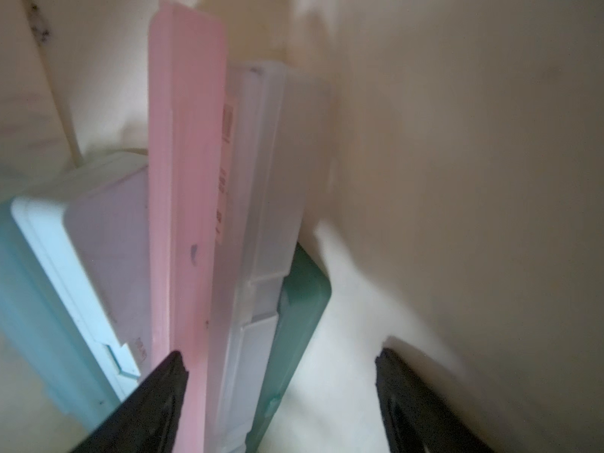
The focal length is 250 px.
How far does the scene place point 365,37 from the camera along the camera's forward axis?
0.227ft

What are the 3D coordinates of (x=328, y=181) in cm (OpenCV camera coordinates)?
(0.9, -1.6, 9.5)

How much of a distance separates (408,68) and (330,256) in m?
0.063

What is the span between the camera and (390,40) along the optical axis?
0.066 metres

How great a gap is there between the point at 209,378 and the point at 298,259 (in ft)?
0.233

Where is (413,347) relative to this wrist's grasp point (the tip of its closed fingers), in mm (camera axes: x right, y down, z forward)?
(41, -15, -14)

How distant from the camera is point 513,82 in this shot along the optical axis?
0.175 feet

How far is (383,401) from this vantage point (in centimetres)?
9.4

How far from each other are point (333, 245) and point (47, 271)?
128 millimetres

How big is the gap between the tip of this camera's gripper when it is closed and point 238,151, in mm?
76

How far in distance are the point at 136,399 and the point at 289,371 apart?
0.099 metres

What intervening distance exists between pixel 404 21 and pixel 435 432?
0.094 metres

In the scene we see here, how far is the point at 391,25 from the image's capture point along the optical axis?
0.213ft

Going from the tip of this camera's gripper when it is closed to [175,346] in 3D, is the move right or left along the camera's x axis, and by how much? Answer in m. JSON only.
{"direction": "left", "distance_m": 0.050}

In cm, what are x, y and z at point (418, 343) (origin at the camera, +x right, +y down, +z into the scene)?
(3.5, 3.3, 8.0)

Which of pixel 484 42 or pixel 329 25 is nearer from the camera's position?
pixel 484 42

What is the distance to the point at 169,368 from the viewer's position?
82 millimetres

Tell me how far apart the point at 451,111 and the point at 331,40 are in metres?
0.040

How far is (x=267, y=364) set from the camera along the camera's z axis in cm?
14.0

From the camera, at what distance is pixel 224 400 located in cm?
13.5

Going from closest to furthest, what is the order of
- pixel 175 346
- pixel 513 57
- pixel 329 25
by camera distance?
1. pixel 513 57
2. pixel 329 25
3. pixel 175 346

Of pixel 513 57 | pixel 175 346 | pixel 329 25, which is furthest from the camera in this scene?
pixel 175 346

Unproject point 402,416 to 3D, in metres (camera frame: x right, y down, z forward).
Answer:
(0.032, 0.057, 0.085)

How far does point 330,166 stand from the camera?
0.097 m

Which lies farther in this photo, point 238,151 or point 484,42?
point 238,151

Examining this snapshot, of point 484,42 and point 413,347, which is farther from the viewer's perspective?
point 413,347
